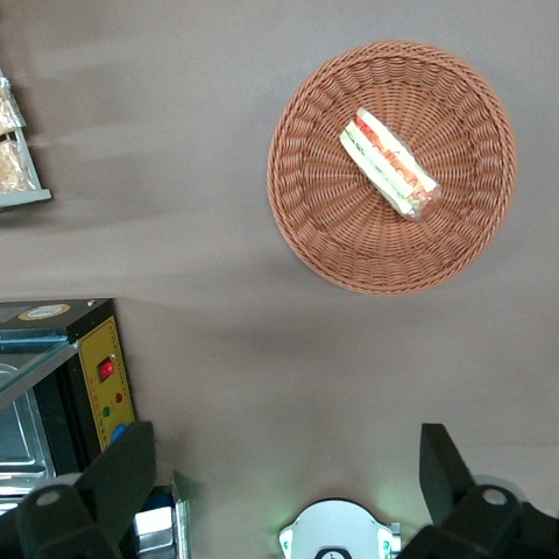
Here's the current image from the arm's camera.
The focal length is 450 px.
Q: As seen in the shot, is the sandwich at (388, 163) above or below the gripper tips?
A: above
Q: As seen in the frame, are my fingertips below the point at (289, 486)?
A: no
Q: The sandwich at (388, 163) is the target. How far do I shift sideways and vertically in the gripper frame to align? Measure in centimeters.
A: right: 8.3 and up: 12.8
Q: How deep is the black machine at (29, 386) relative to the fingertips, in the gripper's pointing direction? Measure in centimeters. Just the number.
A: 29.1
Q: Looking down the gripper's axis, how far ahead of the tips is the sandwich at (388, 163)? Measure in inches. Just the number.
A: 13.9
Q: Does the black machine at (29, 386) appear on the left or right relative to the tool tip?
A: left
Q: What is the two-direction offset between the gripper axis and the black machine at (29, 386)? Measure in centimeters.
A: left: 29.2 and down: 10.1
